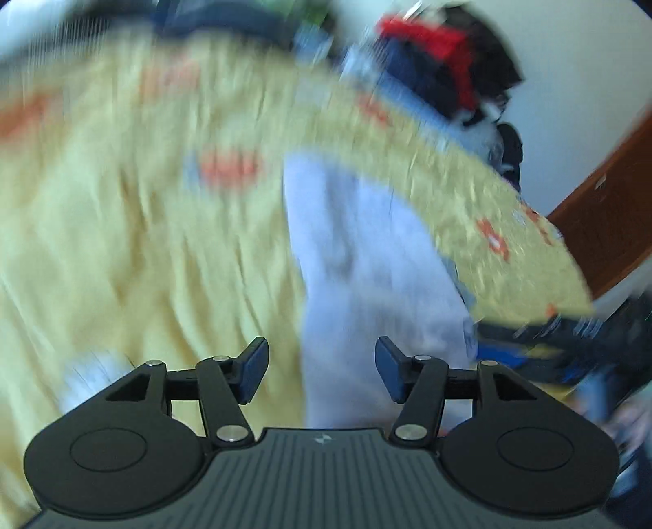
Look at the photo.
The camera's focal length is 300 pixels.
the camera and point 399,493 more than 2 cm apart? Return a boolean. true
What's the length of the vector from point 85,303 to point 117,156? The segment joining point 85,303 and point 117,156 has a length of 13.9 cm.
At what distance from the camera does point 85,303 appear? Along the camera's viewing axis, point 85,303 is 14.3 cm out.
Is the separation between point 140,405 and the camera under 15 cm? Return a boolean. true
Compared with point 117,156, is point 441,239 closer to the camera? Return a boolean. false
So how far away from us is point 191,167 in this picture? In this image, the depth of point 191,167 is roughly 25.2 cm.
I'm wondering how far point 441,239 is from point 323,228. Point 323,228 and point 441,239 are 19.3 cm apart.
